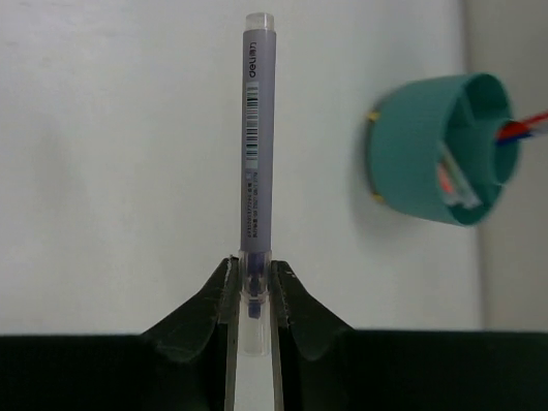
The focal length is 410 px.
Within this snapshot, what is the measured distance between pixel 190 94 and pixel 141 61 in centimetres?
4.2

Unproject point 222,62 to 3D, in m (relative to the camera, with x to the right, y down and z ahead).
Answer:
(-0.040, -0.110, 0.313)

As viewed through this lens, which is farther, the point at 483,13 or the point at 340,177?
the point at 483,13

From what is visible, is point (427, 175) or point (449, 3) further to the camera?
point (449, 3)

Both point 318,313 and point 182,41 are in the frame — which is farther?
point 182,41

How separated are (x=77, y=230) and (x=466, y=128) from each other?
0.349m

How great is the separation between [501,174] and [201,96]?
0.300 m

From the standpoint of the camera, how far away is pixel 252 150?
143mm

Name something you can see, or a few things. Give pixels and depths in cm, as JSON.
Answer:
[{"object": "table", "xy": [82, 172], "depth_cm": 26.0}, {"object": "grey pen", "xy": [255, 141], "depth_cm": 14.3}, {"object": "cup", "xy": [423, 160], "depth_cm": 37.5}, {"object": "red pen", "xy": [536, 122], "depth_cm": 37.3}]

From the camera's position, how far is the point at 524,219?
579 millimetres

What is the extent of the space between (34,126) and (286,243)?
0.226m

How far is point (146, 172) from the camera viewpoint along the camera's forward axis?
0.287 m

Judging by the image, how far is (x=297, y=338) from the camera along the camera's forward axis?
76 mm

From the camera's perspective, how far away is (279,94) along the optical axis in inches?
13.80

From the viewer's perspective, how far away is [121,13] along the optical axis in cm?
26.2

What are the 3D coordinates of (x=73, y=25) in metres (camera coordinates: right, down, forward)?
(-0.124, -0.112, 0.245)

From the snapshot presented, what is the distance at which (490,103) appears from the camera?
0.436 meters

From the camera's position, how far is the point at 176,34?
287 millimetres
